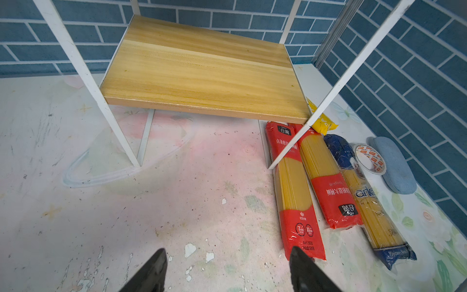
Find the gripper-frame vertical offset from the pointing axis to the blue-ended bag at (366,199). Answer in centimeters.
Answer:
15.2 down
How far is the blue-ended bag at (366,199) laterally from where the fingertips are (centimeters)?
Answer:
30.2 to the right
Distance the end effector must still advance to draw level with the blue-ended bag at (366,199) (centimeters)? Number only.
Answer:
21.5
